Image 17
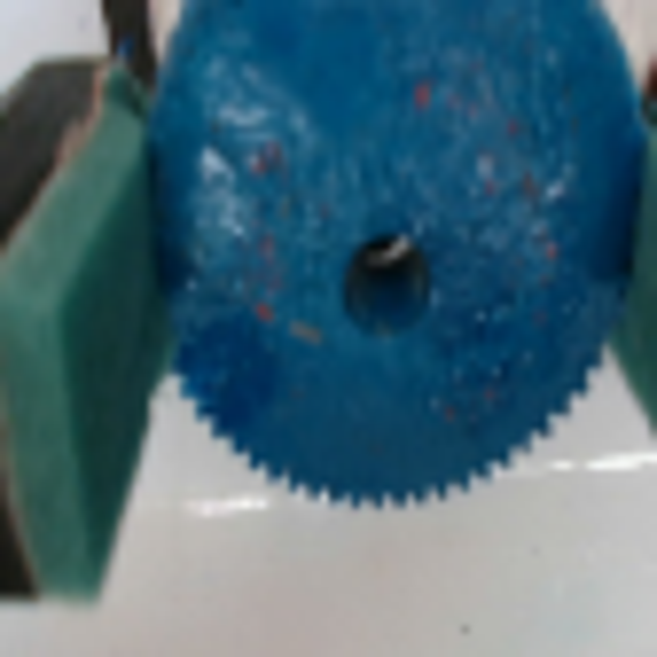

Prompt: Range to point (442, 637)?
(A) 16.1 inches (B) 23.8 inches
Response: A

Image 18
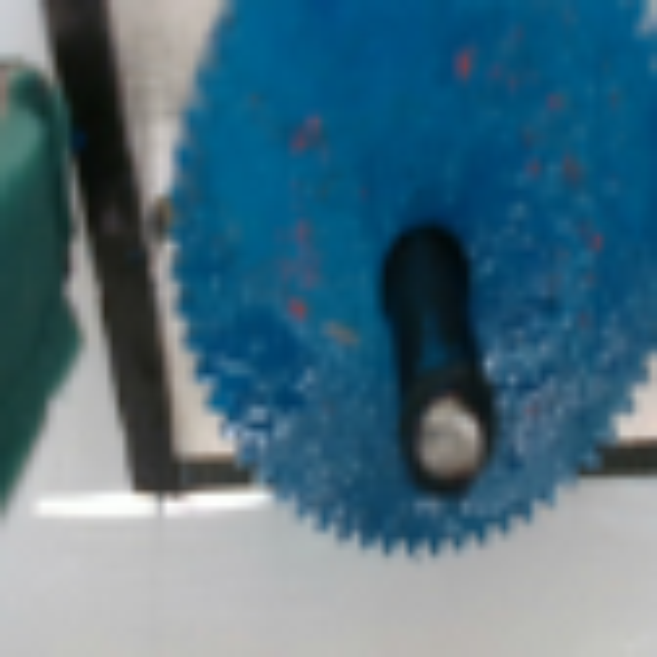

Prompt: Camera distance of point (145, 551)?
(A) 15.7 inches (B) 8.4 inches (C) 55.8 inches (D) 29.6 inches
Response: A

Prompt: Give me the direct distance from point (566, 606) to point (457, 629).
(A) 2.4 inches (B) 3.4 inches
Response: B

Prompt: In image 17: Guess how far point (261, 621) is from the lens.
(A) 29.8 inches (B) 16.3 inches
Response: B

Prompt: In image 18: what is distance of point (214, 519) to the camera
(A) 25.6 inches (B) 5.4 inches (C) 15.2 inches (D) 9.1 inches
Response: C

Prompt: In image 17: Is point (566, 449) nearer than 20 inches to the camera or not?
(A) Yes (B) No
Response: A

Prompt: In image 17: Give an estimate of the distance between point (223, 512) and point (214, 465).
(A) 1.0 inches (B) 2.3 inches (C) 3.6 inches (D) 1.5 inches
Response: D

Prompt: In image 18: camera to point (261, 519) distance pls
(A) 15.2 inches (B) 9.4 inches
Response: A

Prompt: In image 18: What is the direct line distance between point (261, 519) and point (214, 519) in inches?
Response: 1.3 inches

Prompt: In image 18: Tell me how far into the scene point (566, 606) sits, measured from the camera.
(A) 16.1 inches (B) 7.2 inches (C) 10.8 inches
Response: A

